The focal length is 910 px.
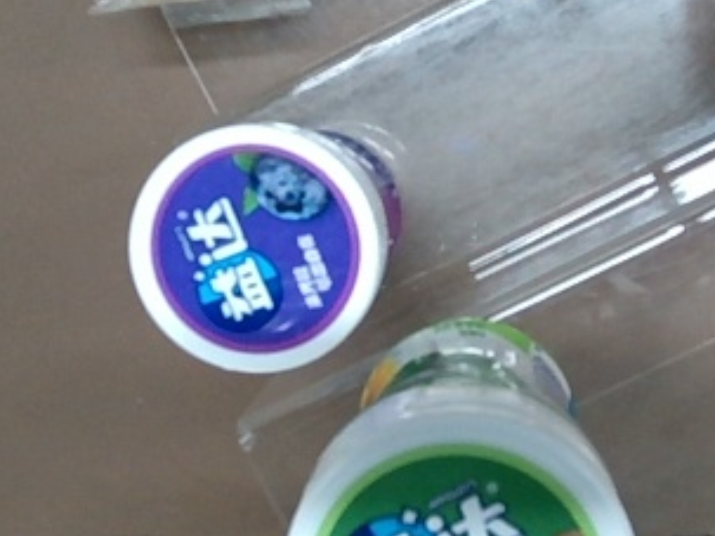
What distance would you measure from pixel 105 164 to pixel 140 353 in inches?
3.06

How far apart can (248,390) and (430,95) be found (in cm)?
14.1

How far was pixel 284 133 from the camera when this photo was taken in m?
0.196

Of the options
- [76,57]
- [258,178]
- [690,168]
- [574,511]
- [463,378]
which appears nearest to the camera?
[574,511]

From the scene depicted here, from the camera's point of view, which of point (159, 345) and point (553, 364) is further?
point (159, 345)

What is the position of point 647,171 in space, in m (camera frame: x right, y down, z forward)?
(0.112, -0.037, 0.340)

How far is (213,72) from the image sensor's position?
1.199 feet

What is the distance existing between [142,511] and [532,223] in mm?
201

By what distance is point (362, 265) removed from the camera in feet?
0.646

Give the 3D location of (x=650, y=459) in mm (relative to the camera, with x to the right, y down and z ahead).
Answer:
(74, 49, 225)

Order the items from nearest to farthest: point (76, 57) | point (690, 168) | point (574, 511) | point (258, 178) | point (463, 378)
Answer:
point (574, 511) < point (463, 378) < point (258, 178) < point (690, 168) < point (76, 57)

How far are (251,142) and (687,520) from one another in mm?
143

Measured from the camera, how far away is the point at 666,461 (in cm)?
22.4

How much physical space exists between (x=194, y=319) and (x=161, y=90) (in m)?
0.192

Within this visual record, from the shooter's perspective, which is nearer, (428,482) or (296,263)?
(428,482)

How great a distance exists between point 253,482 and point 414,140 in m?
0.156

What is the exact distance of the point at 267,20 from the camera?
14.08 inches

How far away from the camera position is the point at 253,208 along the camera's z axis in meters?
0.198

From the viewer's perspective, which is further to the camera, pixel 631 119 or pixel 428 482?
pixel 631 119

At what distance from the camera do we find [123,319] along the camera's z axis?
386 millimetres

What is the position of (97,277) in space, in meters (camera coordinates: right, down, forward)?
(-0.104, 0.003, 0.385)

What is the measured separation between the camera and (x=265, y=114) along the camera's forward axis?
0.361 metres

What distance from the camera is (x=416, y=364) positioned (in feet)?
0.618
